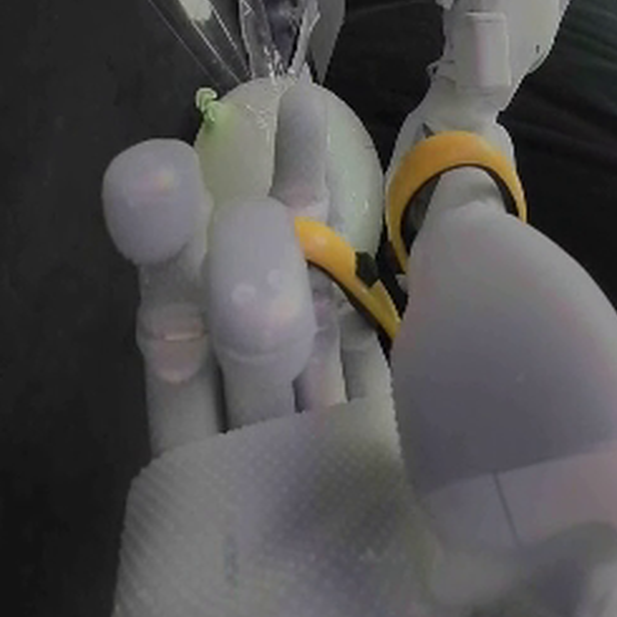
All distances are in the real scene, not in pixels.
the point at column 585, row 190 distance from the point at column 318, row 18 ... 94.6 cm
foreground pick, the point at column 600, row 217 vs the point at column 119, row 54 ... The point at column 119, row 54
more distant of the point at column 253, row 127 / the point at column 318, row 18 ... The point at column 318, row 18
the point at column 585, row 190 depth from viewpoint ... 81.7 cm
lens-to-point at column 376, row 28 distance ... 111.8 cm
